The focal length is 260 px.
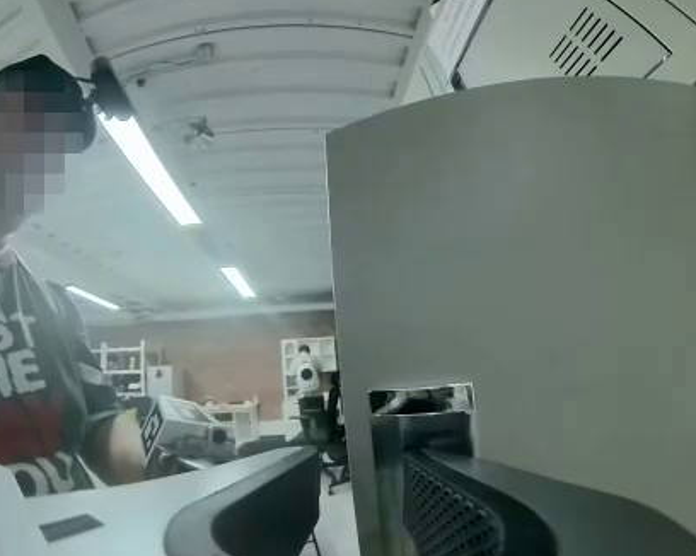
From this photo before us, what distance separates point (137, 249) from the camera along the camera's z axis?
290.9 centimetres

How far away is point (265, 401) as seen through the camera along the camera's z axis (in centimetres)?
440.4

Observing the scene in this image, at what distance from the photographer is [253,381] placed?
4.515 metres

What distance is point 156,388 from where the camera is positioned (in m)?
3.822

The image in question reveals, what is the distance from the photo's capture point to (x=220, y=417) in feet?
13.266

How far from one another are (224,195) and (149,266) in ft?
6.806

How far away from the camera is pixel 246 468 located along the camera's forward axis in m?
0.068

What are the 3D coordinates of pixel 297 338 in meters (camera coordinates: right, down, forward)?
(-0.992, 1.162, 4.876)

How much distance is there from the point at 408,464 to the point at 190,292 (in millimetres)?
5258

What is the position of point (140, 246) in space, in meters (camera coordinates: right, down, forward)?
(-2.642, -0.489, 2.871)

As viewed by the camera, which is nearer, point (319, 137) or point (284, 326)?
point (319, 137)

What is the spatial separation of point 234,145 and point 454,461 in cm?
227.4

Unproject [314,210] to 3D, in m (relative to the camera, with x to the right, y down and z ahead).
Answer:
(-0.359, -0.729, 2.784)

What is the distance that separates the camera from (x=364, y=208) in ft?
0.404

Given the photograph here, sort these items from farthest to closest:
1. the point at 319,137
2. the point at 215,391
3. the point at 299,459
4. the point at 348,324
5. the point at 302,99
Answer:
the point at 215,391
the point at 319,137
the point at 302,99
the point at 348,324
the point at 299,459

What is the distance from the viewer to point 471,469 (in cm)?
6.2

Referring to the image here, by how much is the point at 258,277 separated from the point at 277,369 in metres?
1.788

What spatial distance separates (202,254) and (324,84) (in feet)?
8.996

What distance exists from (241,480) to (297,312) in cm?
513.0

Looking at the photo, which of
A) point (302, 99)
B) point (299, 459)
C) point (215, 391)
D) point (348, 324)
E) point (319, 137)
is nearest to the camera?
point (299, 459)

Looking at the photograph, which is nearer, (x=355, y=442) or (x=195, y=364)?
(x=355, y=442)

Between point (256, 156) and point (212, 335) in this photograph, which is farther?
point (212, 335)

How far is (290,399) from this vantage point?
4407mm
